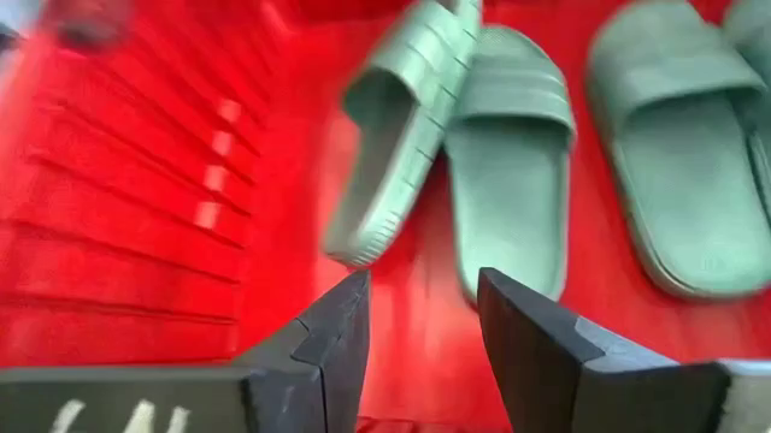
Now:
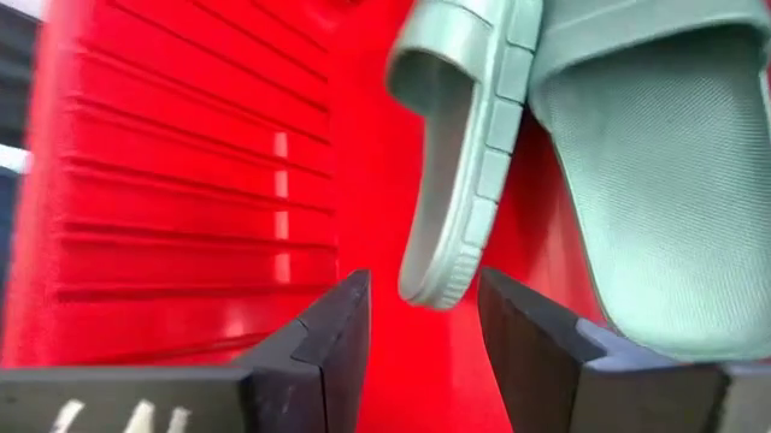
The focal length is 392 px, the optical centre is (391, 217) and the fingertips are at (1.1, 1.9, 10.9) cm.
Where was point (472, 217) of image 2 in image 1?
[398, 196]
